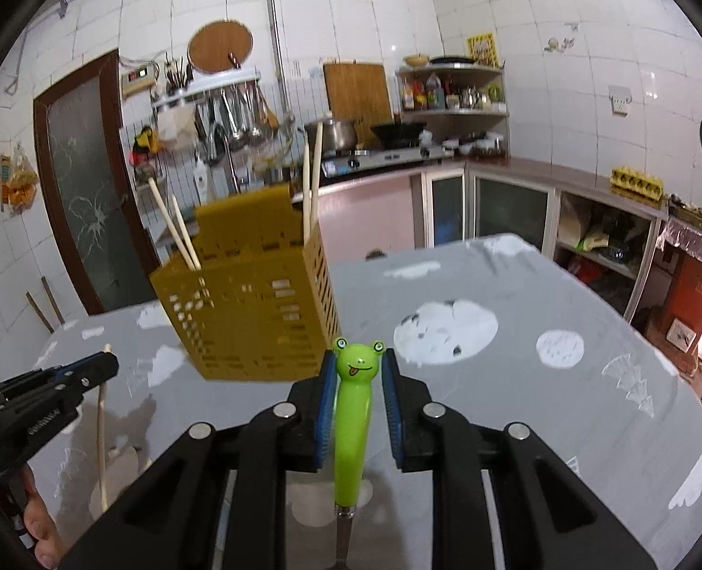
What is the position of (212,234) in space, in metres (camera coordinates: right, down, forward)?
(-0.141, -0.052, 0.261)

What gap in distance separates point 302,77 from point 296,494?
1774 millimetres

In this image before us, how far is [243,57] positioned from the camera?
1.070 metres

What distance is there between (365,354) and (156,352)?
0.338m

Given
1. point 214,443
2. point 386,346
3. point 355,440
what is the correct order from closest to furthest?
point 214,443
point 355,440
point 386,346

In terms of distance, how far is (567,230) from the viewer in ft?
3.284

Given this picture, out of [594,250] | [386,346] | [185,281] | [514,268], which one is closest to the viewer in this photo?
[185,281]

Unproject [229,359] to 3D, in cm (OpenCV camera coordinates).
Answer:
(-11.6, 7.1, 24.6)

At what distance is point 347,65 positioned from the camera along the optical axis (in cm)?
134.6

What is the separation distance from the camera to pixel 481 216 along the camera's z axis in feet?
4.660

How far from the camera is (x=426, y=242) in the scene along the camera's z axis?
56.87 inches

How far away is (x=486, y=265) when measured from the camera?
0.372 metres

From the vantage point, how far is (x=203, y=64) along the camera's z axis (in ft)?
3.242

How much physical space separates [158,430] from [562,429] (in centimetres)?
36.1

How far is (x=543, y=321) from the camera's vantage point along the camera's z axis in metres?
0.257

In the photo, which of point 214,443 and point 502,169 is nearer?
point 214,443

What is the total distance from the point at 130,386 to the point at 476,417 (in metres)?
0.380

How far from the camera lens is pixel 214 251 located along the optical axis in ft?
0.888

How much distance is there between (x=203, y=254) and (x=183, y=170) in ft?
4.366

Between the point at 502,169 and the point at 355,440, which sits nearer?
the point at 355,440

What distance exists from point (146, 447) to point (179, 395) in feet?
0.239

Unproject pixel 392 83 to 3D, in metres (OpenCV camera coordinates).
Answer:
(0.274, -1.365, 1.533)
